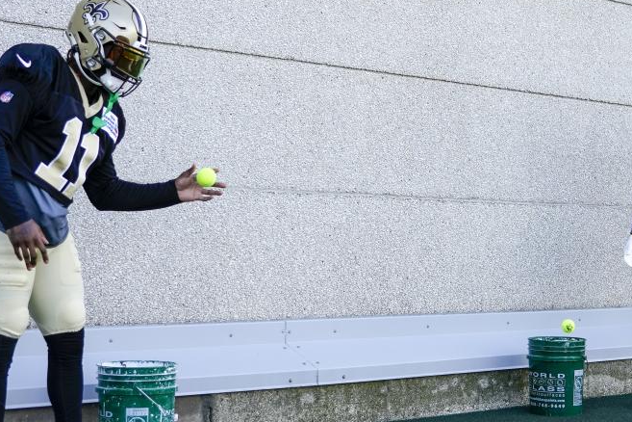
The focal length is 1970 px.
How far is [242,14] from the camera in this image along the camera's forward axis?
10.4 metres

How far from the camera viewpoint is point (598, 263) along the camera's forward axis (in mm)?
13497

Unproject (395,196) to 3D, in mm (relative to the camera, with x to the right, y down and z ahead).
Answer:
(467, -87, 11526)

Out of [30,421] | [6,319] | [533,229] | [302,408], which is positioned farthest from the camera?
[533,229]

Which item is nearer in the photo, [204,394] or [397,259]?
[204,394]

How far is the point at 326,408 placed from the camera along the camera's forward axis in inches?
409

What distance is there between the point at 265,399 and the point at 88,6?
306cm

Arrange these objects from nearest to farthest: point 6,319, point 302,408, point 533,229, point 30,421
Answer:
1. point 6,319
2. point 30,421
3. point 302,408
4. point 533,229

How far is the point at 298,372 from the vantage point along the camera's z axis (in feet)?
33.1

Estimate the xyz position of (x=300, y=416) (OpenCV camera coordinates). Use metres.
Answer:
(-0.08, 1.06, 10.20)

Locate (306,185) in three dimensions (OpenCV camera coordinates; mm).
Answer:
(-53, -140, 10819)

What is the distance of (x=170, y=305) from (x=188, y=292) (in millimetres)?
154

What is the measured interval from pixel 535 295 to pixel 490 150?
107cm

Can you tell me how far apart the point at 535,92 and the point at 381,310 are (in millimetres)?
2253

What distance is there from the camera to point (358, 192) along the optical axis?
1120cm

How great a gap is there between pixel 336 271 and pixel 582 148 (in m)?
3.00

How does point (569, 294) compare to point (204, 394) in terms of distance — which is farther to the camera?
point (569, 294)

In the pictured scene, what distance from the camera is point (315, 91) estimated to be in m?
10.9

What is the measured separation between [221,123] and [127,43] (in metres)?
2.81

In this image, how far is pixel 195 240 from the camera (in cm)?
1008

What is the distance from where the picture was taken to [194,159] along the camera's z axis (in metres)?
10.1

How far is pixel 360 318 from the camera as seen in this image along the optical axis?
11.1 metres
